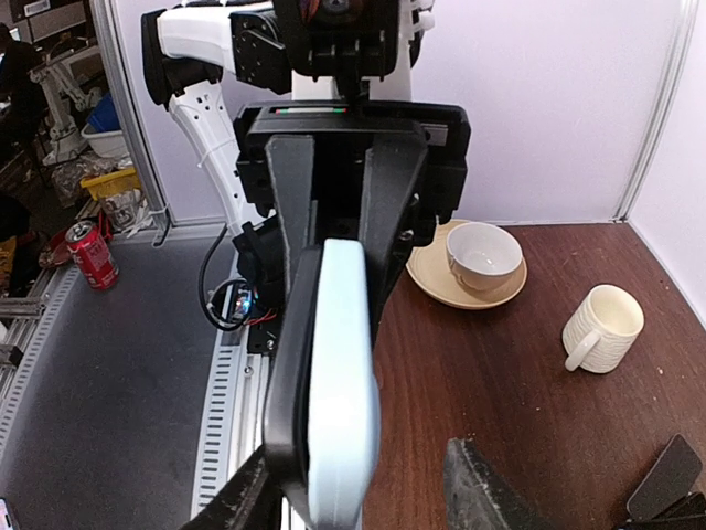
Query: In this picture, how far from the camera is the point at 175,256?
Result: 62.0 centimeters
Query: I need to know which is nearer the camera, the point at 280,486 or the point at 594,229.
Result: the point at 280,486
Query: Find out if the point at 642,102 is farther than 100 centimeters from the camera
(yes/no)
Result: no
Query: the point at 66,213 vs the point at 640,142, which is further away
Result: the point at 66,213
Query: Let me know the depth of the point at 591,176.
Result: 67.9 centimeters
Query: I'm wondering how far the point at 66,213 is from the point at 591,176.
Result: 249.5 centimeters
